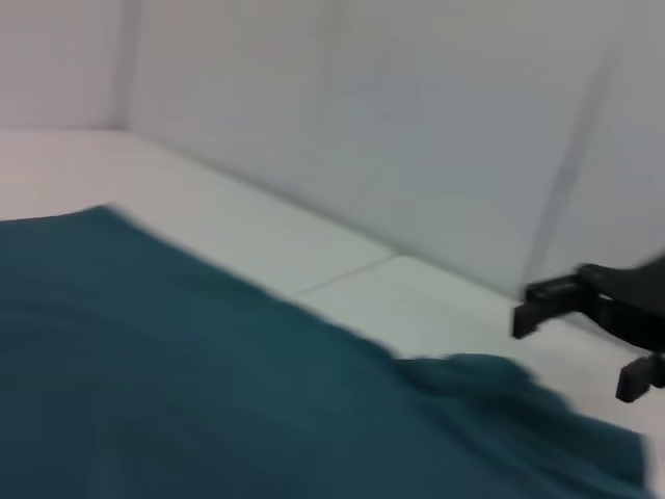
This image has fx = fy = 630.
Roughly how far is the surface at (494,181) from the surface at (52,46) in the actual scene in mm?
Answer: around 701 mm
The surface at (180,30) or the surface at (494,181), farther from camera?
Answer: the surface at (180,30)
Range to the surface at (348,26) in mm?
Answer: around 928 mm
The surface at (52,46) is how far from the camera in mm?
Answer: around 991 mm
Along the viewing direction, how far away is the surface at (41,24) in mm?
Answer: around 962 mm
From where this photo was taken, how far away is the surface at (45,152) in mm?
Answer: around 927 mm
